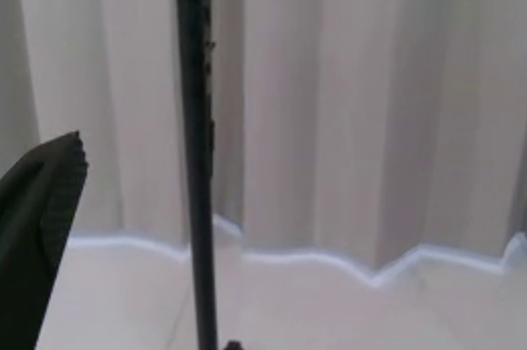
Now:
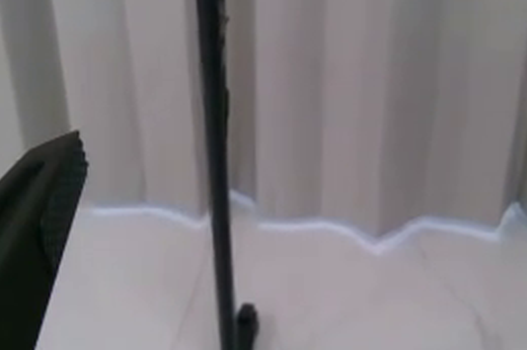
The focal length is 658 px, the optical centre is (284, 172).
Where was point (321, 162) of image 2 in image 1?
[315, 187]
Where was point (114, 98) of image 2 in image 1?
[96, 114]
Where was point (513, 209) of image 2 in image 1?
[518, 239]
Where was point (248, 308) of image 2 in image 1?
[234, 347]
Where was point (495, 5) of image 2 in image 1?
[505, 25]
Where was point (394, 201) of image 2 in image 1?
[392, 230]
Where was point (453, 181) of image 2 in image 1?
[455, 209]
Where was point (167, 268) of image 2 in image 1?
[149, 298]
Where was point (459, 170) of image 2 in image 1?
[462, 198]
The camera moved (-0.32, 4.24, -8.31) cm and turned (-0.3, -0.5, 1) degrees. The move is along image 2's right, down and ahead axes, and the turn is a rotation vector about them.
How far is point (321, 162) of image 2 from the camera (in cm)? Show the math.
Same point in image 1: (315, 187)
Lens distortion: small
Corrected for the turn = (315, 187) rotated by (0.3, 0.5, -1) degrees = (321, 183)
Shift in y = 183 - 162 = 21 px
Pixels from centre = 183 - 172 = 11 px
Depth = (focal length · move down - pixels from centre · move ahead) / shift = (658 · 4.24 - 11 · (-8.31)) / 21 = (2789.92 - (-91.41)) / 21 = 2881.33 / 21 = 137.2 cm
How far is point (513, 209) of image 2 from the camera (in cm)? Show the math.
Same point in image 1: (518, 239)
Lens distortion: small
Corrected for the turn = (518, 239) rotated by (0.3, 0.5, -1) degrees = (525, 232)
Shift in y = 232 - 209 = 23 px
Pixels from centre = 232 - 172 = 60 px
Depth = (focal length · move down - pixels from centre · move ahead) / shift = (658 · 4.24 - 60 · (-8.31)) / 23 = (2789.92 - (-498.6)) / 23 = 3288.52 / 23 = 143.0 cm
